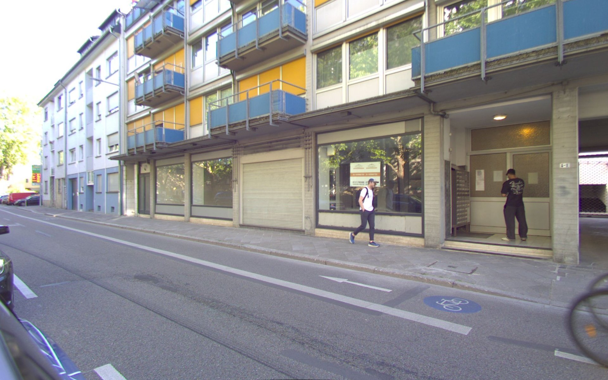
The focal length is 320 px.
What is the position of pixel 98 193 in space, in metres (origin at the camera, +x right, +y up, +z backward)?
(-16.04, -0.31, -25.22)

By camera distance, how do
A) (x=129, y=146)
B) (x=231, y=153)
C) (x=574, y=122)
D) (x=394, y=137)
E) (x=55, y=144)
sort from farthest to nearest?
(x=55, y=144) > (x=129, y=146) > (x=231, y=153) > (x=394, y=137) > (x=574, y=122)

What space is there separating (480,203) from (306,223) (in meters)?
5.33

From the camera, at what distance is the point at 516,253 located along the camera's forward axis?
6918 millimetres

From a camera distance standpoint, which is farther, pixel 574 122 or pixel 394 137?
pixel 394 137

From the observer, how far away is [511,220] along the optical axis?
764 centimetres

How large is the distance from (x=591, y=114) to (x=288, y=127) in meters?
7.56

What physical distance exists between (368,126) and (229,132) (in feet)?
16.4

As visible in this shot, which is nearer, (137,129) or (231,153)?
(231,153)

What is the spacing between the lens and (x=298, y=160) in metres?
11.0

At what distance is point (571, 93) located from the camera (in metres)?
6.13

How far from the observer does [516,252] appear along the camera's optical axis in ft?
22.7

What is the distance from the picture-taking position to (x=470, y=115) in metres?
8.16

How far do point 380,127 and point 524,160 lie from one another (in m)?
4.00

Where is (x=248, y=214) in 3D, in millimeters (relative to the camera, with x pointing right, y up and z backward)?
(-2039, -1004, -12728)

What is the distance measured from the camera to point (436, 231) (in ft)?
25.6

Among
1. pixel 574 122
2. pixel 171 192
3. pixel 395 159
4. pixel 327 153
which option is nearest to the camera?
pixel 574 122

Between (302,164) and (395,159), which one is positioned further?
(395,159)

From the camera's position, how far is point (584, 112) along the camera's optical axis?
6.38m

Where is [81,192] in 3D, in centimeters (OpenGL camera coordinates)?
(-1964, -30, -2852)

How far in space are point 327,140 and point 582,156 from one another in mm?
6162

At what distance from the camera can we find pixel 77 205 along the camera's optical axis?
30.1m

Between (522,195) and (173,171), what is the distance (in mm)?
17581
